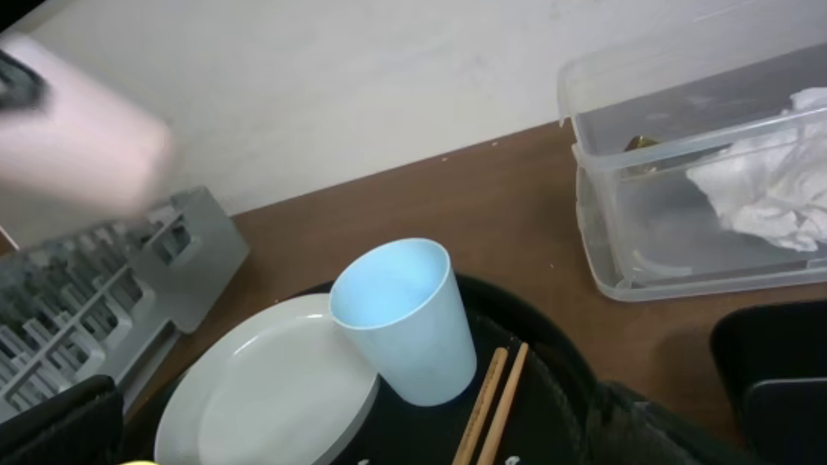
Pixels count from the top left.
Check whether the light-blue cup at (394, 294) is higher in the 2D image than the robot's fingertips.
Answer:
yes
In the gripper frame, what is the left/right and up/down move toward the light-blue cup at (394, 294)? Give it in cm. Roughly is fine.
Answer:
3 centimeters right; 11 centimeters down
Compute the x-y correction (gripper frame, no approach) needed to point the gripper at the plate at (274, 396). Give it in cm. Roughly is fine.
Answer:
6 centimeters left; 21 centimeters down
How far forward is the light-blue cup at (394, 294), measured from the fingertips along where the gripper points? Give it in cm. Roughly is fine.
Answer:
21 centimeters
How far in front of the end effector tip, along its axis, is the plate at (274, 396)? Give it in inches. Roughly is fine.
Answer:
8 inches
